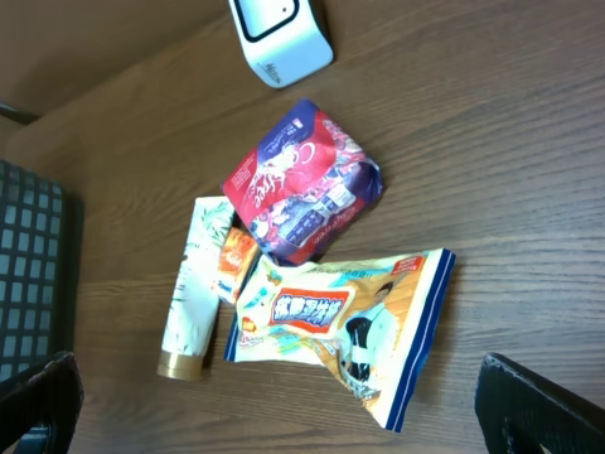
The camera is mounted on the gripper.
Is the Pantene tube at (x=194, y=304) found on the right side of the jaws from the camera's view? nope
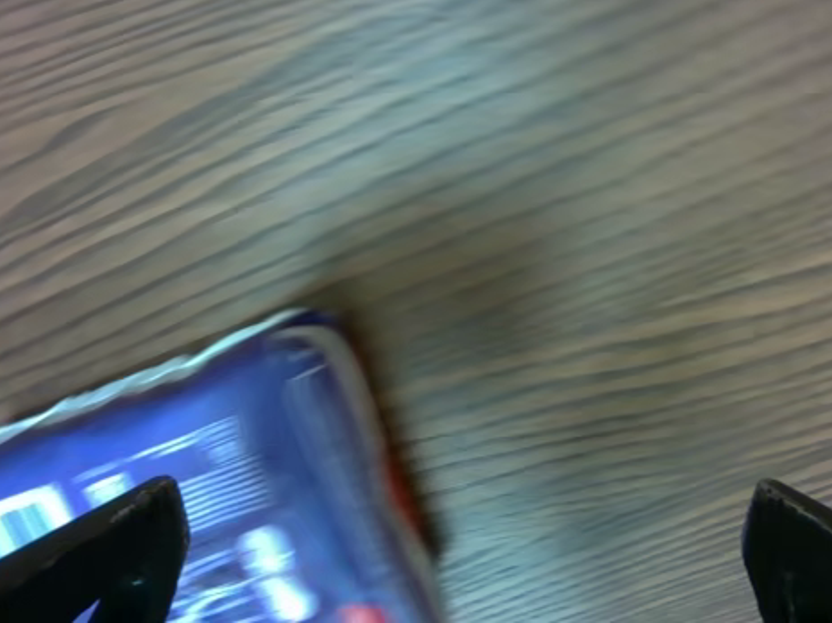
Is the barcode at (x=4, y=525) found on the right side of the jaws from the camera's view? nope
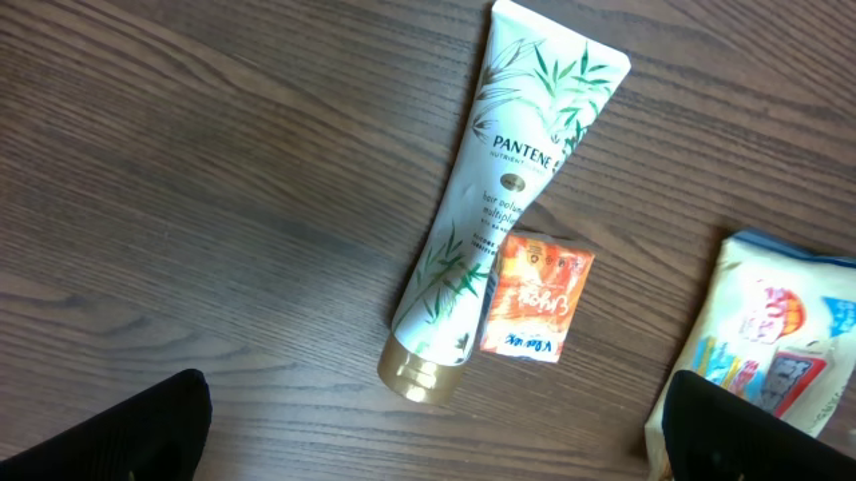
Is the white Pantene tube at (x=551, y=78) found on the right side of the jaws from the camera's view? yep
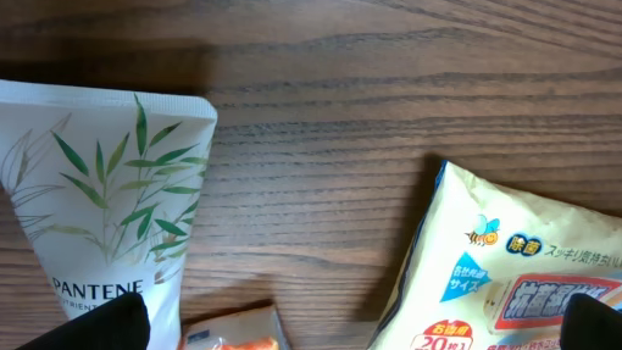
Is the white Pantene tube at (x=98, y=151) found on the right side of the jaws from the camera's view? nope
